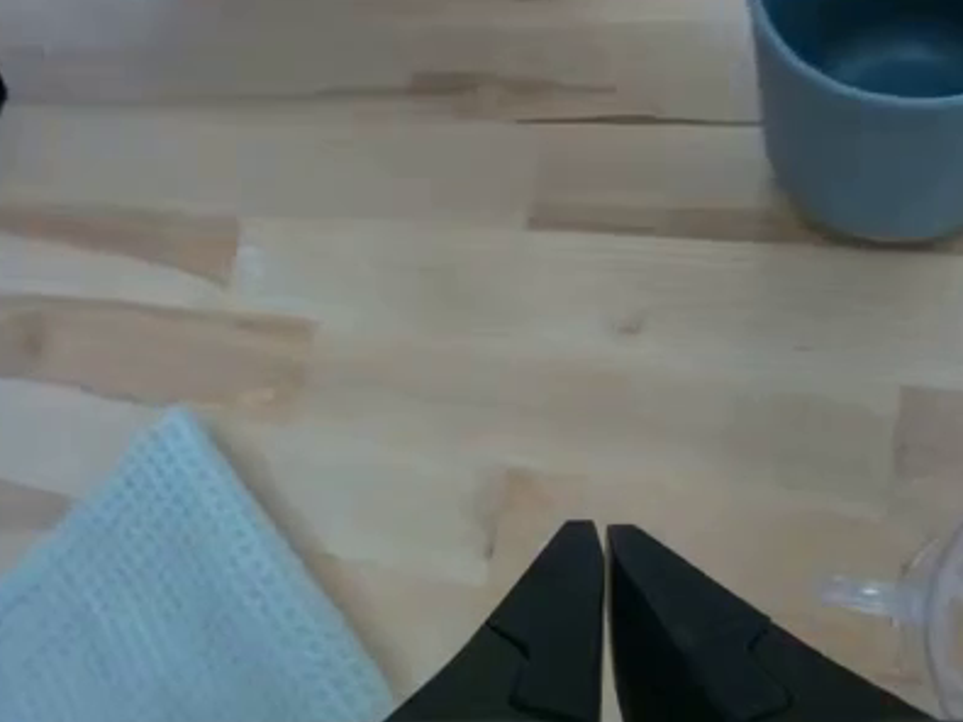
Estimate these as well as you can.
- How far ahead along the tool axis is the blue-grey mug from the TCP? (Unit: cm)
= 18.6
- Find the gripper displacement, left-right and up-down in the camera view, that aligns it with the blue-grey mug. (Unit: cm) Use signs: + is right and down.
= [+11.2, -7.1]
